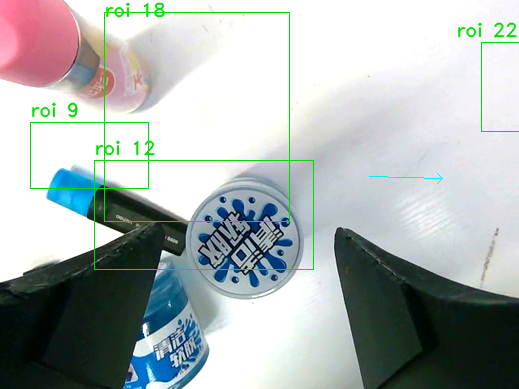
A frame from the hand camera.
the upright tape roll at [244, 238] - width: 2.5 in
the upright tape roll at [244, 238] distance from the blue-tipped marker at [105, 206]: 4.6 in
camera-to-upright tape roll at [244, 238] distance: 6.6 in
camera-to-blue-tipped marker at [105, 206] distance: 8.9 in
